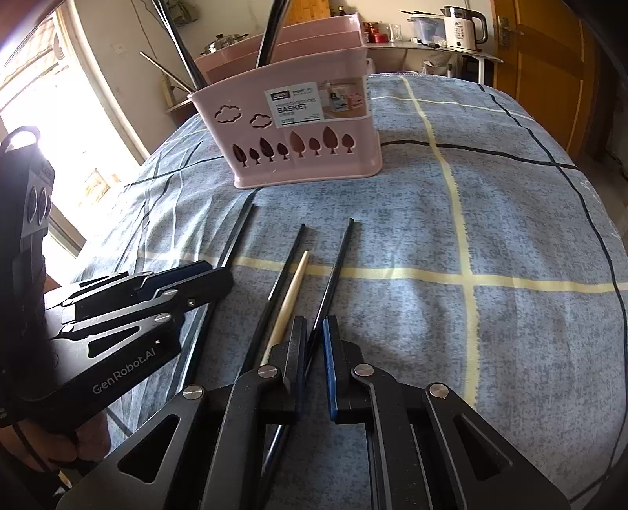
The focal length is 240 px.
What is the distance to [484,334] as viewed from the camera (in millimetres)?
100

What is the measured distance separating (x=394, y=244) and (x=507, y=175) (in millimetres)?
142

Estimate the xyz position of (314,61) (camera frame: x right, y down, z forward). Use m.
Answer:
(0.001, -0.133, 0.118)

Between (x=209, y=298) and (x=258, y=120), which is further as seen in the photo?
(x=258, y=120)

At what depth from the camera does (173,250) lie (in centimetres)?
19.6

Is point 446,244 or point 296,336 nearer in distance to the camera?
point 296,336

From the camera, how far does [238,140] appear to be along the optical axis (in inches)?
7.26

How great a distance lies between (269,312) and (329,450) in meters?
0.086

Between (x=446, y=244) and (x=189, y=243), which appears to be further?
(x=189, y=243)

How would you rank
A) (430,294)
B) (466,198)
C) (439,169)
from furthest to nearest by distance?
1. (439,169)
2. (466,198)
3. (430,294)

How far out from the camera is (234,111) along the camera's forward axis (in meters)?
0.158

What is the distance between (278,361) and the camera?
0.087 meters

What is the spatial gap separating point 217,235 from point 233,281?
0.182 ft

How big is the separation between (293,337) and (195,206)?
0.190 meters

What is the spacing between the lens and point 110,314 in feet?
0.272

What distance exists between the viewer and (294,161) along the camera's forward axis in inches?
7.72

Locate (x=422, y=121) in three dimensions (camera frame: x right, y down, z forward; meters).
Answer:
(0.130, -0.167, 0.227)

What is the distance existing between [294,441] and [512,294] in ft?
0.475

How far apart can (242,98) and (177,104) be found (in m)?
1.497

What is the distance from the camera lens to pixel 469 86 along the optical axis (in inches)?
11.42

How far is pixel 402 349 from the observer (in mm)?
110

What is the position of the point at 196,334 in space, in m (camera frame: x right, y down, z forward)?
(-0.078, 0.047, 0.143)

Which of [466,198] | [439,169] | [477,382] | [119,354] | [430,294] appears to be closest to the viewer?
[119,354]
